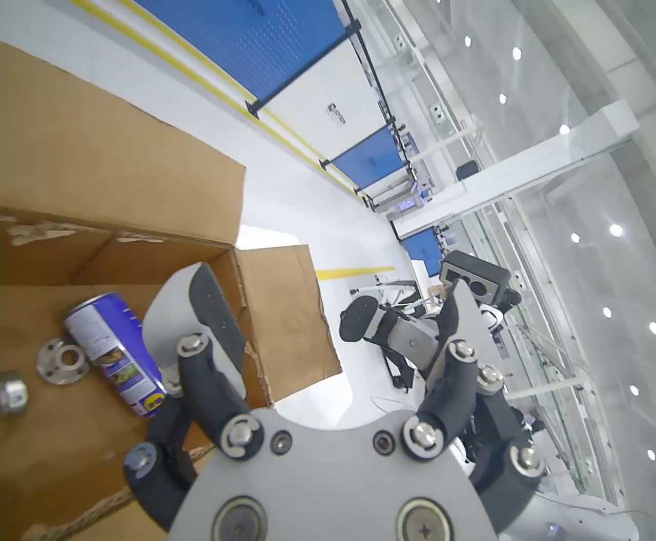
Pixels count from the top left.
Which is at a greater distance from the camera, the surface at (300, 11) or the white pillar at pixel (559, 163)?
The more distant is the white pillar at pixel (559, 163).

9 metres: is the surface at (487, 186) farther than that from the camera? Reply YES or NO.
NO

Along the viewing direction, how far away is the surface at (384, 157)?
Around 369.8 centimetres.

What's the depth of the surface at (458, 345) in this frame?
I'd estimate 8.2 centimetres.

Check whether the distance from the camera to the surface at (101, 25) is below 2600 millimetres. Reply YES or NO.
YES

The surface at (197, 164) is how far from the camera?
Looks like 29.5 centimetres.

